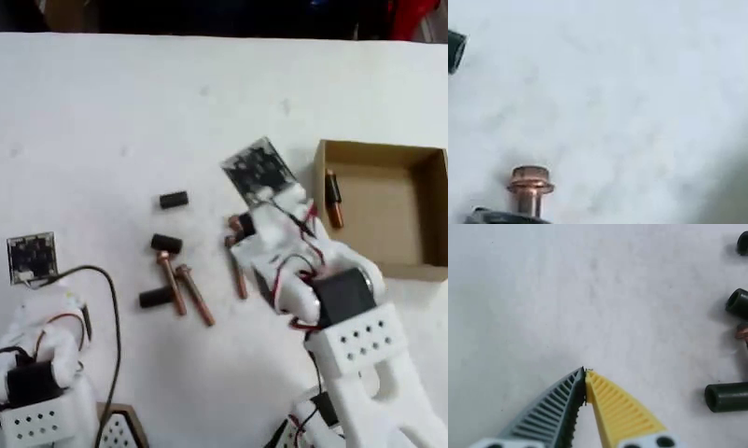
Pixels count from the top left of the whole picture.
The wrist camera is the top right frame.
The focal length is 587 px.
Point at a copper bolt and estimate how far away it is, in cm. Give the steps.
Location: (532, 192)
Edges: (510, 183), (545, 194)
Size in the image = √((545 − 510)² + (194 − 183)²) = 37 px
True size ≈ 1.5 cm
Depth = focal length × true size ÷ size in the image = 587 × 1.5 ÷ 37 = 23.8 cm
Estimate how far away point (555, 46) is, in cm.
27.3
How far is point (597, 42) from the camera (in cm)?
27.6
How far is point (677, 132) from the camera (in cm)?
27.1
